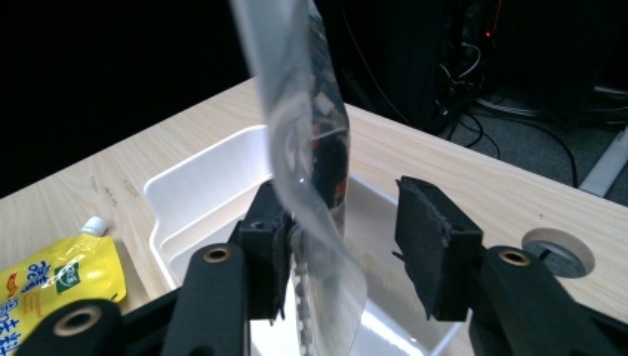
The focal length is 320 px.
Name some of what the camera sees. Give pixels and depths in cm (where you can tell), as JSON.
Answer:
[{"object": "bin", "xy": [171, 184], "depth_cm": 27.5}, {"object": "bag", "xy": [304, 149]}]

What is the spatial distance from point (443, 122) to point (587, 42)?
0.542 meters

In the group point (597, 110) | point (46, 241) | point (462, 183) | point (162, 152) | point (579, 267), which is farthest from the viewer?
point (597, 110)

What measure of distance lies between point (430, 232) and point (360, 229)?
0.585ft

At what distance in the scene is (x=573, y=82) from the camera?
1169mm

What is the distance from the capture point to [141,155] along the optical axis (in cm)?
47.8

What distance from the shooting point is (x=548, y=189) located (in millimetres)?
313

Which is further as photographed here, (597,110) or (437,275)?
(597,110)

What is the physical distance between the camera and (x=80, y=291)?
0.950ft

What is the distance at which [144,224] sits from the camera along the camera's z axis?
36.3 centimetres

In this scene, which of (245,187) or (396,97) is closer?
(245,187)

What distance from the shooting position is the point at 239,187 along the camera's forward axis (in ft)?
1.044

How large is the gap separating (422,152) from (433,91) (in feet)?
3.453

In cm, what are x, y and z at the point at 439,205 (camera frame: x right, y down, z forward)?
(3.2, 0.7, 8.2)

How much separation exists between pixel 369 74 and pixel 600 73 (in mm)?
798

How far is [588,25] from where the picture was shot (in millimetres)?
1054

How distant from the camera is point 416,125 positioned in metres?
1.438

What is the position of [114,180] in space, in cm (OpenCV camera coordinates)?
(-27.3, 0.3, 43.8)
